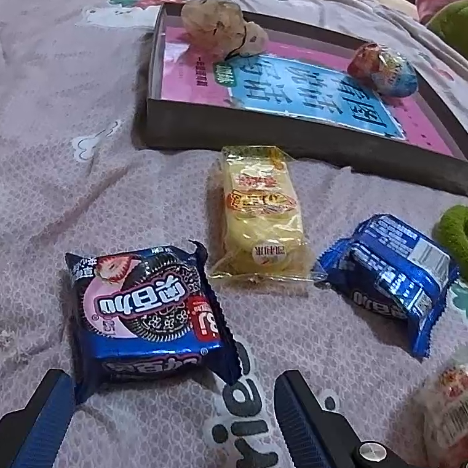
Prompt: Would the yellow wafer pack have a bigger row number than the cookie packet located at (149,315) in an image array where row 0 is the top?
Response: no

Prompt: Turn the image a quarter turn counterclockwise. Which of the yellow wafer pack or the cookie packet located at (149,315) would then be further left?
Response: the yellow wafer pack

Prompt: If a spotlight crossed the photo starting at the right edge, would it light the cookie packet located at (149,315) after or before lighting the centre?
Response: after

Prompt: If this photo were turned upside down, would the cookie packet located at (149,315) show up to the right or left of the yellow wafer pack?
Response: right

